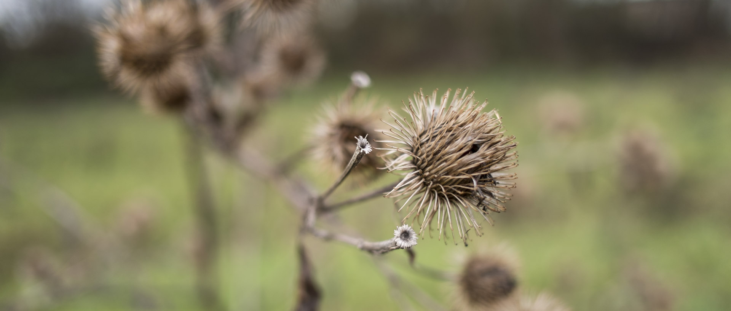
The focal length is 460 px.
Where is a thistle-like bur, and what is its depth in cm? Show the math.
Position in the image: (450, 162)
Edges: (422, 92), (476, 233)
Size in pixels = sqrt((476 - 422)**2 + (233 - 92)**2) = 151 px
Real size ~ 3.2 cm
Distance = focal length * real size / size in pixels = 460 * 3.2 / 151 = 9.7 cm
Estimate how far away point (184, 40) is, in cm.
13.2
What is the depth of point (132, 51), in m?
0.12
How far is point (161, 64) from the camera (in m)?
0.13
